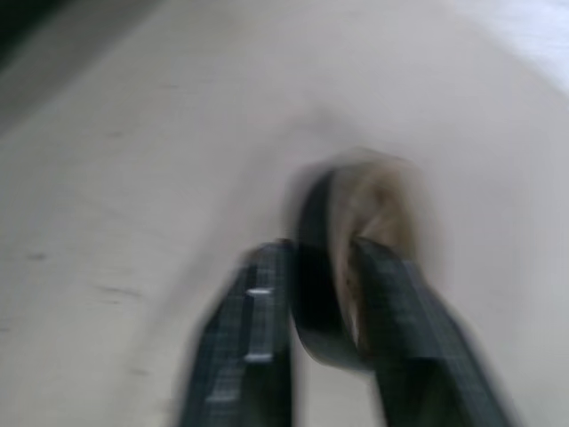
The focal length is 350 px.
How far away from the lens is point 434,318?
2.58 inches

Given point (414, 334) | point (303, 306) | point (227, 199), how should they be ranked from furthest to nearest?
1. point (227, 199)
2. point (303, 306)
3. point (414, 334)

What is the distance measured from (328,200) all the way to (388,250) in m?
0.028

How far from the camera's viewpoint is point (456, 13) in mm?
131

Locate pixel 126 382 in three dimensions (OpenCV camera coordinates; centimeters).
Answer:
(-4.2, 4.6, 9.4)

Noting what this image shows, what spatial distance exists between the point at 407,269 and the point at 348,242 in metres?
0.020

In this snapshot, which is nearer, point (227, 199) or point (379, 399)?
point (379, 399)

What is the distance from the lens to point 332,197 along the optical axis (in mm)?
105

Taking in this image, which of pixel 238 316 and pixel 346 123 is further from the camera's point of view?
pixel 346 123

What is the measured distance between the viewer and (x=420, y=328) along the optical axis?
0.064 m

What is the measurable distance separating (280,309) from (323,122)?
7.2 cm

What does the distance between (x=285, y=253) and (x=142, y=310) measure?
0.051 m

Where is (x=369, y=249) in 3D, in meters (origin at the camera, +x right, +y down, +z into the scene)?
(0.020, 0.008, 0.083)

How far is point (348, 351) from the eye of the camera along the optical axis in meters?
0.088

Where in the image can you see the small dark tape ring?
[315,258]

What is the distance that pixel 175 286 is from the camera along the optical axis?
10.5 centimetres

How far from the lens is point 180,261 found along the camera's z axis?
10.7cm

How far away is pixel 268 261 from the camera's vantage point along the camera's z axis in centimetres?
7.9
